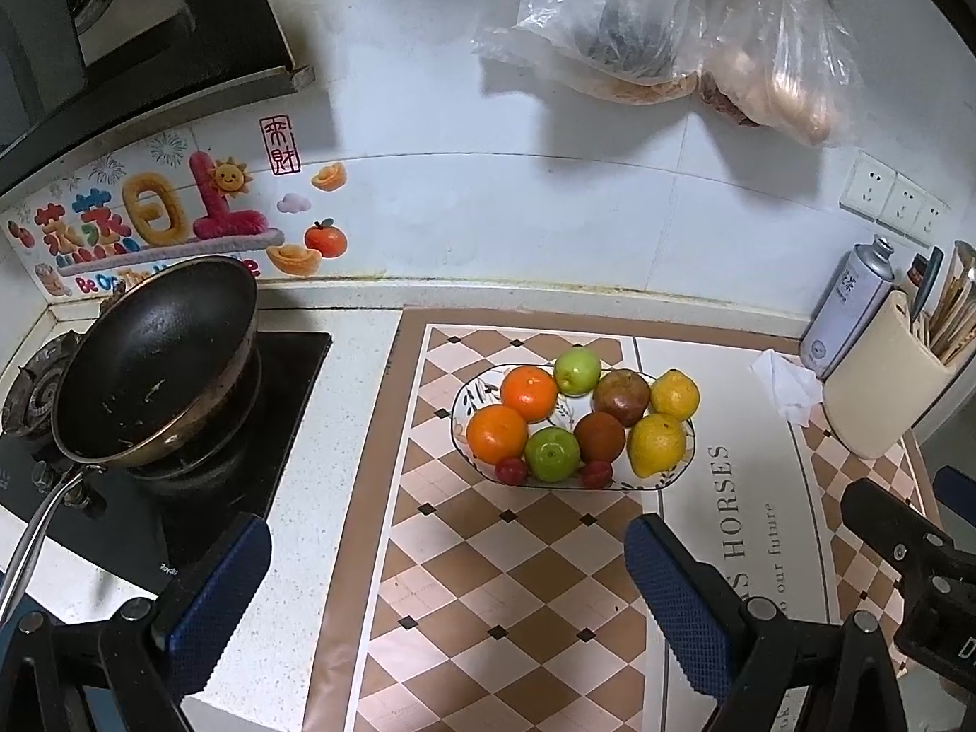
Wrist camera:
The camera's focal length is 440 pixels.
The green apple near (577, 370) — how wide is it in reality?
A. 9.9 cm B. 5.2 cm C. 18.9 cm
B. 5.2 cm
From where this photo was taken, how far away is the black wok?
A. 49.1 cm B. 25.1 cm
A. 49.1 cm
